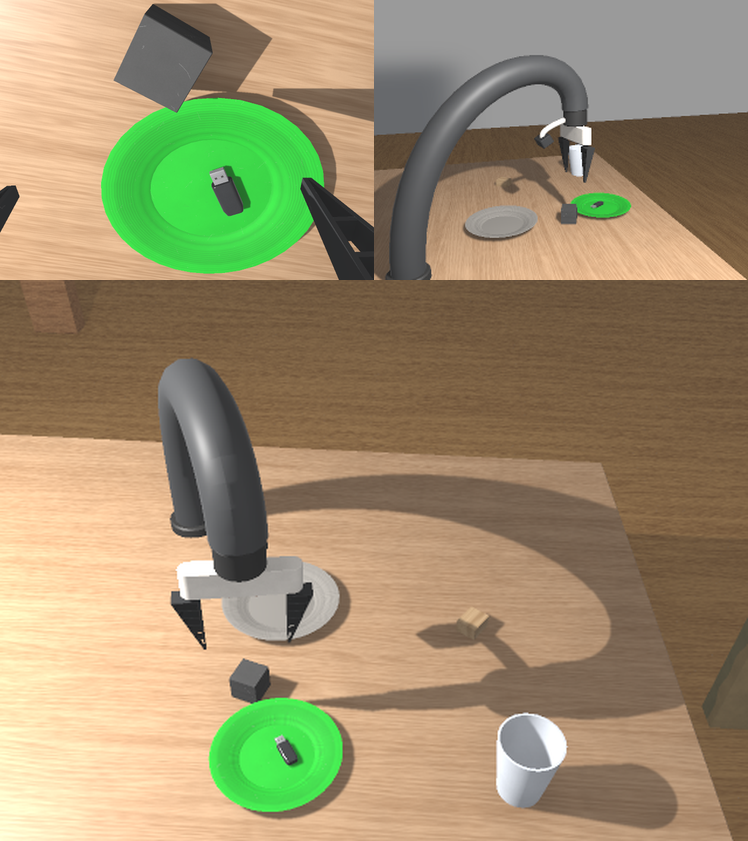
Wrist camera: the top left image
[request] depth of the plate at x=182, y=197
Give it in mm. Just the number.
[reply] 282
[request] Which is the more faraway one, the plug at x=226, y=192 or the cube at x=164, y=58?
[reply] plug
[request] Estimate the distance between the camera and pixel x=18, y=189. Give it in mm. Just the number.
[reply] 285
[request] Tell me the distance from the viewpoint to pixel x=110, y=165. Give it in mm. Just the number.
[reply] 254
[request] Estimate how far pixel x=48, y=74 lies from the plate at x=182, y=197 in the physical scene. Give it in mm. Just the number.
[reply] 144
[request] Range to pixel x=210, y=49? Give it in mm. Just the number.
[reply] 186
[request] is pixel x=351, y=186 more distant from the lens than pixel x=48, y=74
[reply] yes
